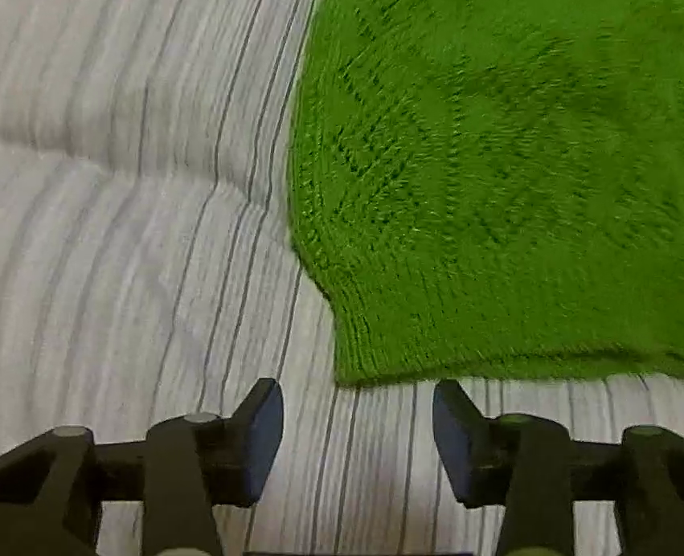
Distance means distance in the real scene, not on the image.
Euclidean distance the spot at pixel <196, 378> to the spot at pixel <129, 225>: 3.1 inches
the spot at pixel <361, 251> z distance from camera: 10.1 inches
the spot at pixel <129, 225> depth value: 10.6 inches
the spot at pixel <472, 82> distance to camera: 10.4 inches
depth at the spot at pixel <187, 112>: 11.0 inches
